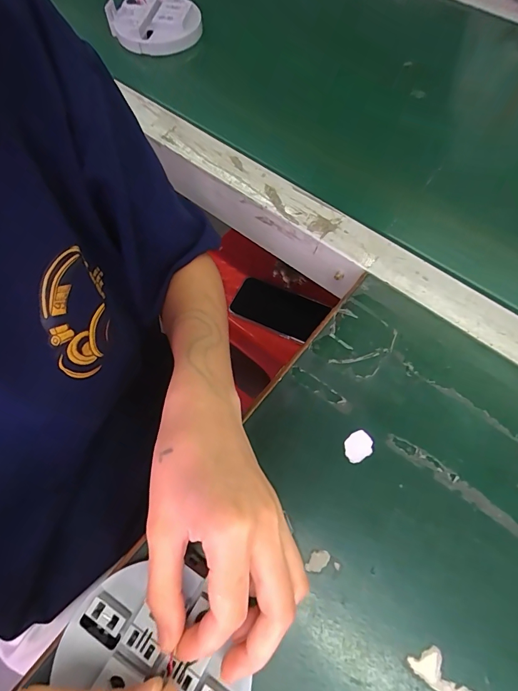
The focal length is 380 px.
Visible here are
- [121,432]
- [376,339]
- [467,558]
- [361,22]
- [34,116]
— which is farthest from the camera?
[361,22]

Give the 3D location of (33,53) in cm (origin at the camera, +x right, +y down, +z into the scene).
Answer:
(-10.7, -13.8, 17.8)

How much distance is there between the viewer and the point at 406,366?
27.6cm

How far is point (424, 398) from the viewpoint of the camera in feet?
0.875

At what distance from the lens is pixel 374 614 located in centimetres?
21.8

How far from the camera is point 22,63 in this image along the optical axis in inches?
6.88

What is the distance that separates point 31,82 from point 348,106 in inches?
22.59

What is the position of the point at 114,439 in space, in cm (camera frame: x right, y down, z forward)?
(-12.5, 8.1, 32.8)

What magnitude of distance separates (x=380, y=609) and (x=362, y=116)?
0.659 m

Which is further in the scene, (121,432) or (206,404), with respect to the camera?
(121,432)

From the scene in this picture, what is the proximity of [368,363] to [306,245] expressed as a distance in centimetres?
12.5

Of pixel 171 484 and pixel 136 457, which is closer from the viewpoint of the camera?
pixel 171 484

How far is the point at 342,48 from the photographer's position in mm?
506

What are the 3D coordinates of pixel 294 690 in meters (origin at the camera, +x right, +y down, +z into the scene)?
(0.019, 0.186, 0.205)

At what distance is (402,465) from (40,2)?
32.2 cm

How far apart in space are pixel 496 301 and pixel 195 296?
243 mm

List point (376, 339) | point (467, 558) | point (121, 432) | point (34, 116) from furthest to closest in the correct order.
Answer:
point (121, 432) → point (376, 339) → point (467, 558) → point (34, 116)

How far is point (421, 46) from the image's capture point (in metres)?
0.446

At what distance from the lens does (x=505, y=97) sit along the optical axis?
0.566m

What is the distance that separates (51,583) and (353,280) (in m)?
0.359

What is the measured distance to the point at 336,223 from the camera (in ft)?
1.071

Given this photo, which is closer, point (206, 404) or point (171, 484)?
point (171, 484)

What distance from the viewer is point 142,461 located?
0.335 meters
